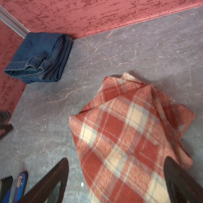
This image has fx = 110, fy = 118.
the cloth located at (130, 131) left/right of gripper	right
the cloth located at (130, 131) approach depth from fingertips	114 millimetres
